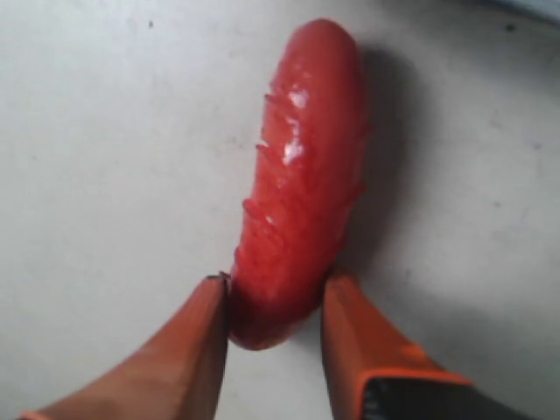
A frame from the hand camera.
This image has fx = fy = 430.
**Question:** In the real world, how wide is the red sausage?
**Answer:** 24 millimetres

**Question:** From end to end, how long is the red sausage?
A. 72 millimetres
B. 17 millimetres
C. 35 millimetres
D. 150 millimetres
**Answer:** A.

**Question:** Camera-to-red sausage range?
A. 50 millimetres
B. 26 millimetres
C. 97 millimetres
**Answer:** C.

